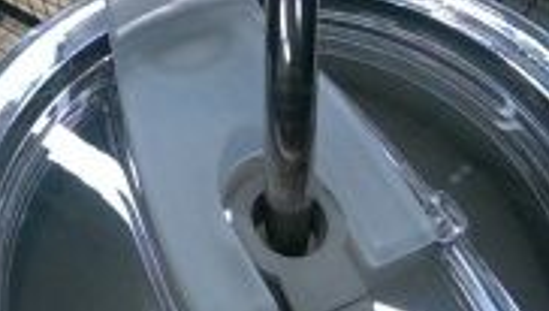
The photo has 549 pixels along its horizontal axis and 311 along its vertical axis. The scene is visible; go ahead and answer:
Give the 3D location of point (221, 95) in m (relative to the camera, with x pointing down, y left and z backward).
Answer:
(-0.007, 0.006, -0.076)

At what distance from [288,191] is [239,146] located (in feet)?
0.036

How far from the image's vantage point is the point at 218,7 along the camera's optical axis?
3.13 inches

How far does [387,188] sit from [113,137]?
3.6cm

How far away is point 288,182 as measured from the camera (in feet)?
0.208

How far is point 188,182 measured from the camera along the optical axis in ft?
0.230

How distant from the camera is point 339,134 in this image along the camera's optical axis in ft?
0.244

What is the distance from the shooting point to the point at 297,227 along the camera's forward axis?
0.066 m

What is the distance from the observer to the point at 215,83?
0.250 ft

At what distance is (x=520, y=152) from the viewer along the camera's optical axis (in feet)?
0.288

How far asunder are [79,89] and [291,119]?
3.6 centimetres

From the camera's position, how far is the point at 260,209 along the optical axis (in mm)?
70

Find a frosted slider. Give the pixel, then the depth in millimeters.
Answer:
[182, 104], 75 millimeters

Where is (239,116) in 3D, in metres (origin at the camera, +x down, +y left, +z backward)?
(-0.005, 0.004, -0.074)
